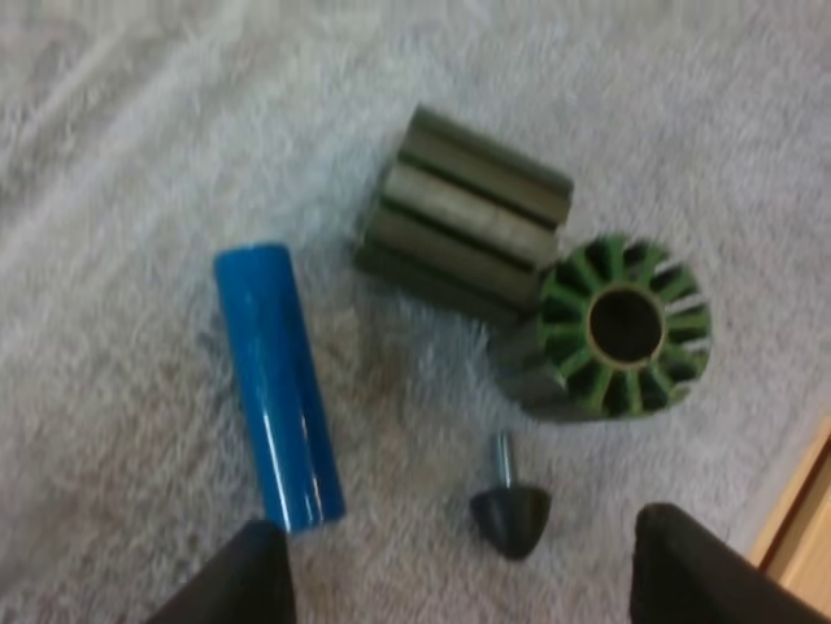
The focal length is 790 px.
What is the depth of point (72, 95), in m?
0.192
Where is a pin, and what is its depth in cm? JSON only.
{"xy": [510, 511], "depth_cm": 18.6}
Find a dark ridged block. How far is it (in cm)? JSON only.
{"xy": [465, 216], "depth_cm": 17.5}
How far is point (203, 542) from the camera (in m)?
0.185
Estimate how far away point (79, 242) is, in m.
0.188
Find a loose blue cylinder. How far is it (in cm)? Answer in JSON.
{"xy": [281, 388], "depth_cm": 17.8}
